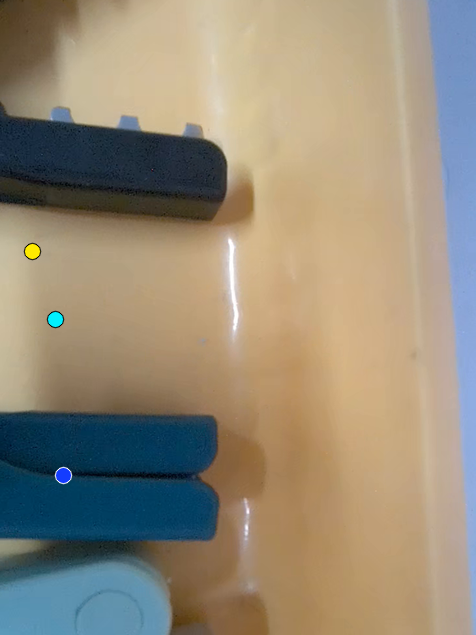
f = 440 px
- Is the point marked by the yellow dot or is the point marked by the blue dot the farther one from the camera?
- the point marked by the yellow dot
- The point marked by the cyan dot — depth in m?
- 0.137 meters
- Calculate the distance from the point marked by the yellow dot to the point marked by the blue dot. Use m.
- 0.073 meters
